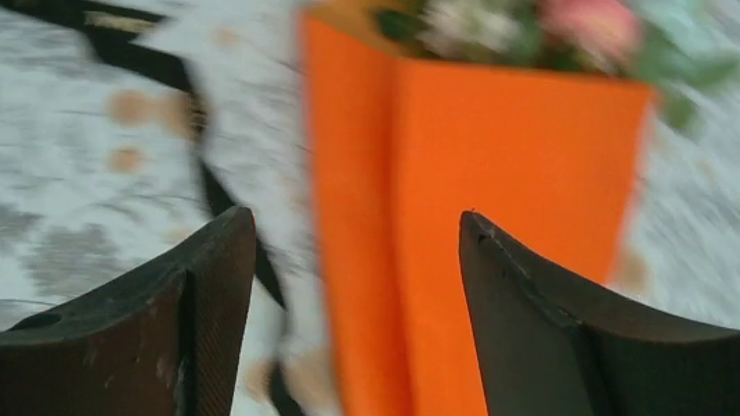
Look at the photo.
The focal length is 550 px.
1. Which direction, left or right, aligns the end effector with the narrow black ribbon? Answer in a sentence.
The answer is left.
2. Gripper needs to go left or right to reach the orange paper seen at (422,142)? Tell me briefly.
Right.
3. How deep is the narrow black ribbon relative to the fingertips, in the gripper's pointing direction? Tell me briefly.
Close to 24.8 cm.
